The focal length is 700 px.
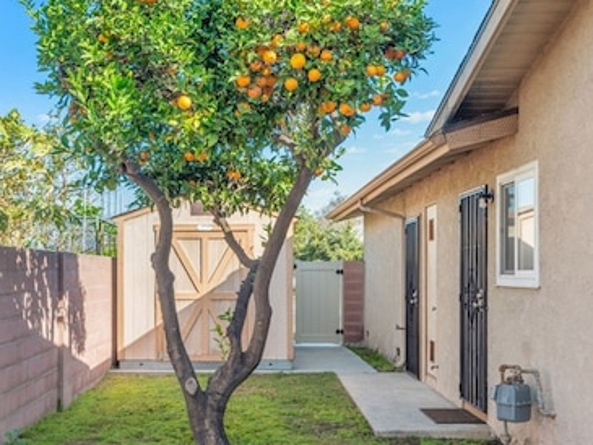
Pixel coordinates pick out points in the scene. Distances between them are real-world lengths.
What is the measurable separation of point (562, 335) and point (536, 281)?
57 centimetres

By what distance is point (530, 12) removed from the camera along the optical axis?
5.14 meters

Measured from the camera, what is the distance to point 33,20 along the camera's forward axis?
5080mm

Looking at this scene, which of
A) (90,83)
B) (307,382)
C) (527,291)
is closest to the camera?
(90,83)

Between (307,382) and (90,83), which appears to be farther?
(307,382)

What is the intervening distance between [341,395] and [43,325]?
3.64 metres

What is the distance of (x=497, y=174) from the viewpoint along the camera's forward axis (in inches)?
261

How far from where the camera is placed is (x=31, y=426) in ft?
21.2

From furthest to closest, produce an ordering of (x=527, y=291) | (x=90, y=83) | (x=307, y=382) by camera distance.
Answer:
(x=307, y=382)
(x=527, y=291)
(x=90, y=83)

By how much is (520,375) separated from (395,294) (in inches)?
224

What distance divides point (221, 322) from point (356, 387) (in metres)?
2.66

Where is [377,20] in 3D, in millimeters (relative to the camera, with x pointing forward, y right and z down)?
(5004, 570, -1435)

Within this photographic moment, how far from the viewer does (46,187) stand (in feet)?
31.4

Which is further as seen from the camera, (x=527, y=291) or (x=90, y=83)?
(x=527, y=291)

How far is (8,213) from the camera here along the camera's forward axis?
804 centimetres

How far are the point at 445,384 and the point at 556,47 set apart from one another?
4.27 m

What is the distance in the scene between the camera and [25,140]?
8.55 meters

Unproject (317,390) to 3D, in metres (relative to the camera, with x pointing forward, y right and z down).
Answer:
(8.78, 0.26, 2.11)

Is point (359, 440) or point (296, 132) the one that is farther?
point (359, 440)

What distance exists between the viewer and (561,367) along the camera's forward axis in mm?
5275

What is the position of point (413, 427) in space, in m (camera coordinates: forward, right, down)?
(6.54, 1.08, 1.91)

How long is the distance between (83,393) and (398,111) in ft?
17.9

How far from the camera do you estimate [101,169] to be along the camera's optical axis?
18.0ft
